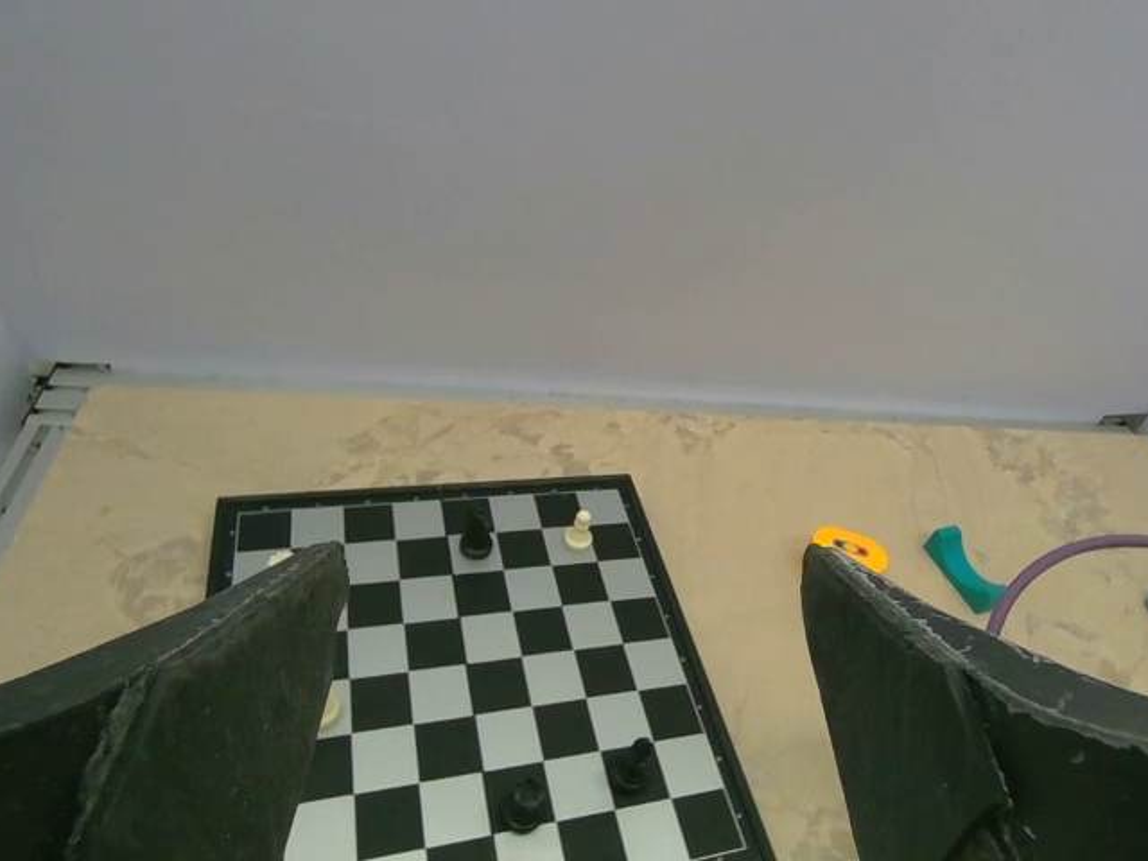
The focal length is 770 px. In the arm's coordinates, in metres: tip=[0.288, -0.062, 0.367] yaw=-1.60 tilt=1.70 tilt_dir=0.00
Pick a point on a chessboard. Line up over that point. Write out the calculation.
Chessboard: at (434, 664)
Spot straight below the gripper: below the image
Offset right in the image ≈ -0.046 m
Offset up in the image ≈ 0.182 m
Image right, in the arm's axes = (cos(yaw), sin(yaw)) = (cos(-1.60), sin(-1.60)) = (-0.029, -1.000)
Image up, in the arm's axes = (-sin(yaw), cos(yaw)) = (1.000, -0.029)
Move = offset right × image right + offset up × image up = -0.046 × (-0.029, -1.000) + 0.182 × (1.000, -0.029) = (0.183, 0.041) m
New position = tip + move = (0.288, -0.062) + (0.183, 0.041) = (0.471, -0.021) m
Distance to move = √(0.183² + 0.041²) = 0.188 m
Lined up before the move (within 0.02 m)? 0.188 ≥ 0.02, so no
